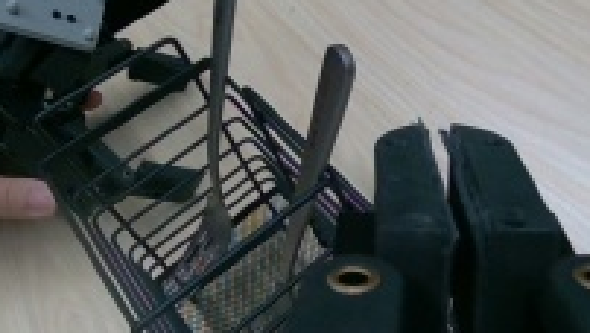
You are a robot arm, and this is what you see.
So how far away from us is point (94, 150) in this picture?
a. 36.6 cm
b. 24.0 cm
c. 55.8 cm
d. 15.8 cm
a.
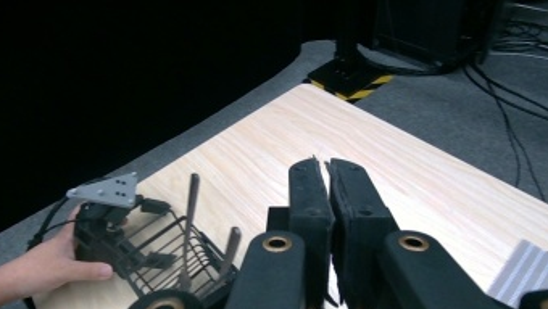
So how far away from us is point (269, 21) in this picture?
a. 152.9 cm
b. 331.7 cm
a.
